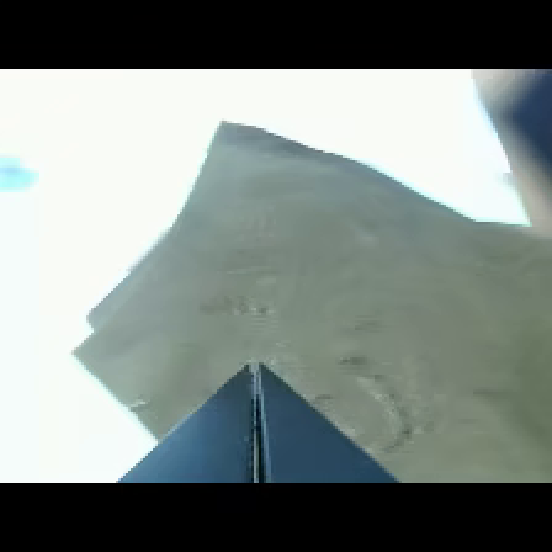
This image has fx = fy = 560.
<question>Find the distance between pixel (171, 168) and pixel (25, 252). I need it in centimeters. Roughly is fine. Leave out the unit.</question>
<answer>11</answer>
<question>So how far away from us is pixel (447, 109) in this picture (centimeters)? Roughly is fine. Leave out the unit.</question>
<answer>32</answer>
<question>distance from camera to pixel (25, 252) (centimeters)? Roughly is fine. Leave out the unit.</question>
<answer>36</answer>
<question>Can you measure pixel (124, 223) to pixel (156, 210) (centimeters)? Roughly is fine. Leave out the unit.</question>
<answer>2</answer>
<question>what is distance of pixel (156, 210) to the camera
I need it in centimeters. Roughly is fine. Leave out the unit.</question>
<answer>34</answer>
